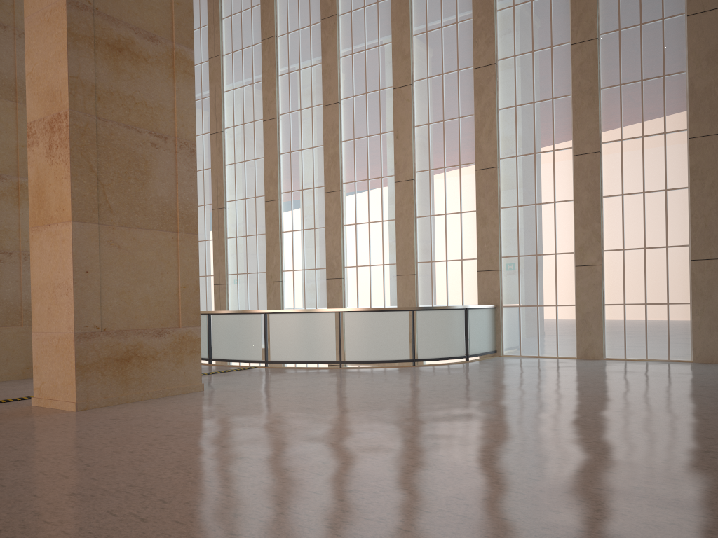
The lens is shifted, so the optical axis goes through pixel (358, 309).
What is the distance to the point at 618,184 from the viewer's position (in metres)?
19.0

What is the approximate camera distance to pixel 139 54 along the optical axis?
12765 millimetres

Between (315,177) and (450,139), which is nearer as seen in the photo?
(450,139)

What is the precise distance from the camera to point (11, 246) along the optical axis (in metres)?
17.0

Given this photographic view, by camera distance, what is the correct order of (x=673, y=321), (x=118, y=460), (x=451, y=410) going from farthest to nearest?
(x=673, y=321), (x=451, y=410), (x=118, y=460)

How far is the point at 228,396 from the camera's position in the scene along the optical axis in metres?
13.1

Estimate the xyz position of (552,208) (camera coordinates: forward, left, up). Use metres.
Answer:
(20.17, -6.28, 3.29)

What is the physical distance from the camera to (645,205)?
61.1ft

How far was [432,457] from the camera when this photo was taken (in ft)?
24.5

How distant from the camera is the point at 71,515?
5653 millimetres

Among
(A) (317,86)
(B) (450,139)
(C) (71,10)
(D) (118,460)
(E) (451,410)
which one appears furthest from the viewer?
(A) (317,86)

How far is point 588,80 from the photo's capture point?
19318mm

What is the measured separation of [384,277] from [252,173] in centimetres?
840

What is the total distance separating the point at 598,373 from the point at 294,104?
17089 millimetres

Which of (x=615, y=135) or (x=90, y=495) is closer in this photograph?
(x=90, y=495)

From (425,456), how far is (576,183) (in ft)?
48.1

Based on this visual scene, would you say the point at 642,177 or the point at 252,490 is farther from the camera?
the point at 642,177

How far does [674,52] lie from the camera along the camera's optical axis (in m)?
18.1

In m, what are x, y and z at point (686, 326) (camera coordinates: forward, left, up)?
(18.06, -9.52, -0.48)

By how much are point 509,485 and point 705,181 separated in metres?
15.0

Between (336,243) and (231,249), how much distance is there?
6.09m

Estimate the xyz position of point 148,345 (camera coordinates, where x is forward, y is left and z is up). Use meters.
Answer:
(12.81, 4.35, -0.75)

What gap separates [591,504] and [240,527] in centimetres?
314
